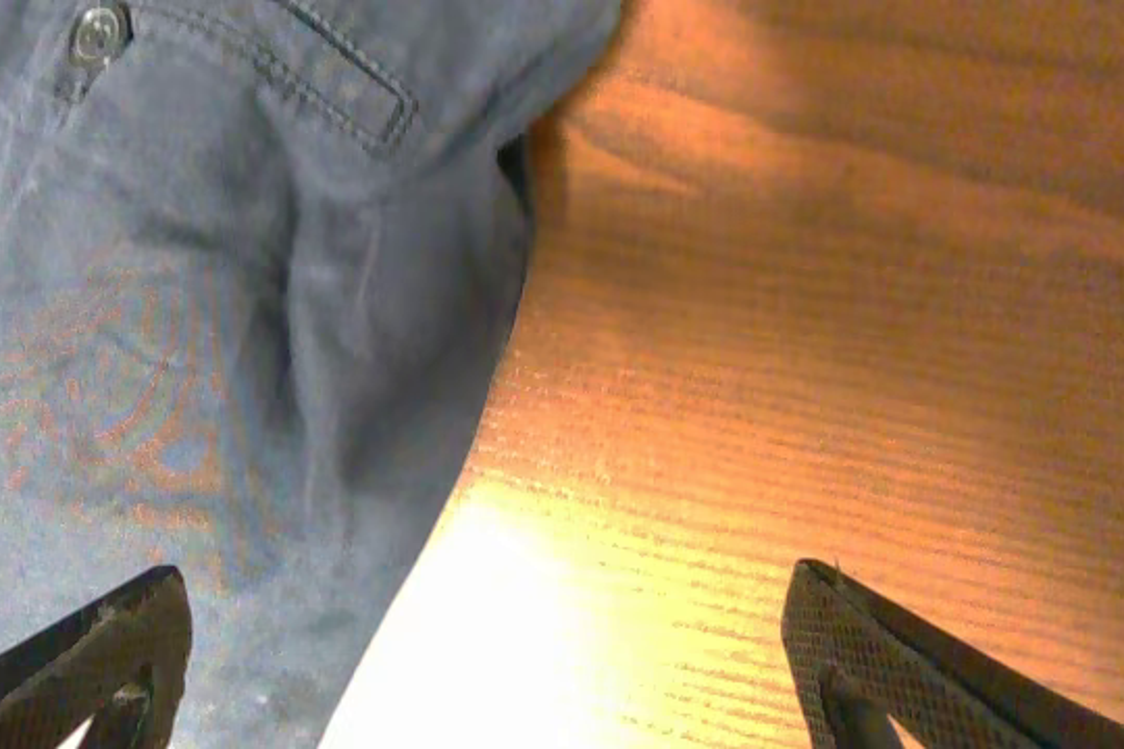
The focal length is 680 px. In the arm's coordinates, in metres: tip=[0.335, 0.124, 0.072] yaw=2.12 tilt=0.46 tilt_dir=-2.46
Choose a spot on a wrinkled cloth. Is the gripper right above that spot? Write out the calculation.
Wrinkled cloth: at (175, 248)
Spot straight below the gripper: (502, 512)
Error right in the picture ≈ -0.089 m
Error up in the picture ≈ 0.070 m
Picture right, in the arm's axes = (cos(yaw), sin(yaw)) = (cos(2.12), sin(2.12)) = (-0.522, 0.853)
Picture up, in the arm's axes = (-sin(yaw), cos(yaw)) = (-0.853, -0.522)
Move = error right × picture right + error up × picture up = -0.089 × (-0.522, 0.853) + 0.070 × (-0.853, -0.522) = (-0.013, -0.112) m
Goal = tip + move = (0.335, 0.124) + (-0.013, -0.112) = (0.322, 0.012) m
Length of the move = √((-0.013)² + (-0.112)²) = 0.113 m
Lined up (within 0.02 m)? 0.113 ≥ 0.02, so no
